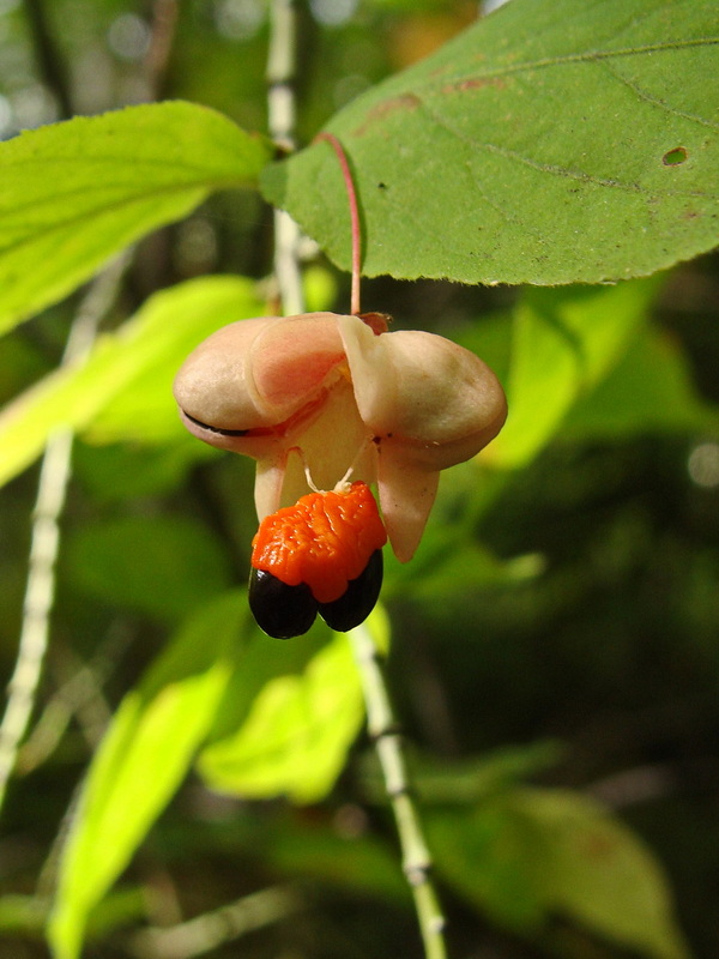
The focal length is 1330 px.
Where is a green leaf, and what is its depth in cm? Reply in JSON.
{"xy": [562, 359], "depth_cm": 7.1}
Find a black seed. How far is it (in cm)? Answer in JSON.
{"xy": [355, 597], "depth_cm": 4.5}
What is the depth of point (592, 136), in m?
0.048
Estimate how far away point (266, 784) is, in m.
0.081
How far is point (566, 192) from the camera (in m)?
0.047
